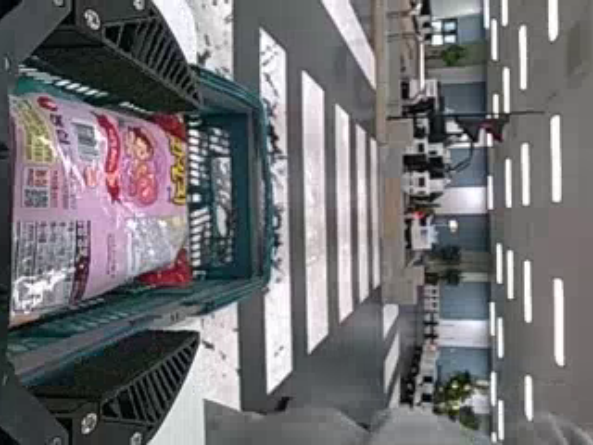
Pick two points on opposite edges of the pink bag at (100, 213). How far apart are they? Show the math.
Physical size ≈ 13.4 cm
Edge pixels: (100, 108), (100, 293)
Size in the image = 293 - 108 = 185 px
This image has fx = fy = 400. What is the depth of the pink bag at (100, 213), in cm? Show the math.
Depth = focal length * physical size / size in the image = 400 * 13.4 / 185 = 29.0 cm
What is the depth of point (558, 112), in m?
5.82
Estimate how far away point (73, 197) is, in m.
0.26
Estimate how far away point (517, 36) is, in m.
8.71
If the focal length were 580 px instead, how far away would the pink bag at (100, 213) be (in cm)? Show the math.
Depth = focal length * physical size / size in the image = 580 * 13.4 / 185 = 42.0 cm
